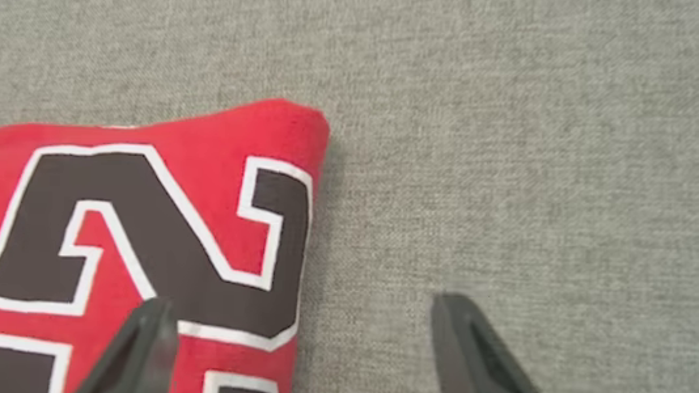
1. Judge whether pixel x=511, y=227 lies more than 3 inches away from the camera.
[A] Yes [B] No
A
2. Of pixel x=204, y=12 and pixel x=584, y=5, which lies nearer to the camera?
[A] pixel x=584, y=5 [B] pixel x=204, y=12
A
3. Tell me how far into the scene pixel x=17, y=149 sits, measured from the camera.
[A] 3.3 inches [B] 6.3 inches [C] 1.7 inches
B
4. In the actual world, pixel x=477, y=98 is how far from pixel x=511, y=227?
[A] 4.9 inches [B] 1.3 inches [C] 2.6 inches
B
